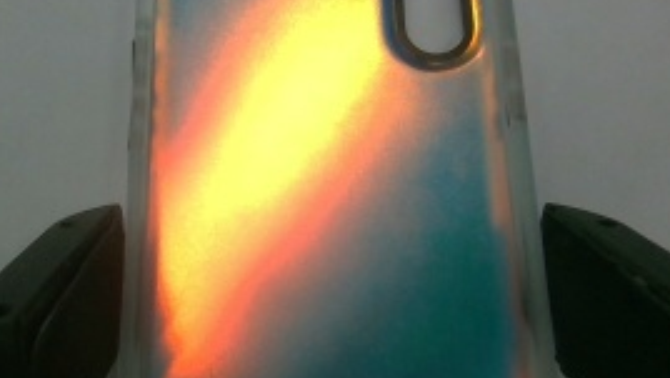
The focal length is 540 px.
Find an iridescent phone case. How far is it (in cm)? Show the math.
Location: (338, 371)
Edge pixels: (128, 202), (533, 202)
Span in the image = 533 - 128 = 405 px
Physical span: about 6.8 cm
Distance = focal length * physical span / span in the image = 540 * 6.8 / 405 = 9.1 cm
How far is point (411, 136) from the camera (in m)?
0.093
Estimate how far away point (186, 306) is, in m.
0.088
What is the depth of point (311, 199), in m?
0.092
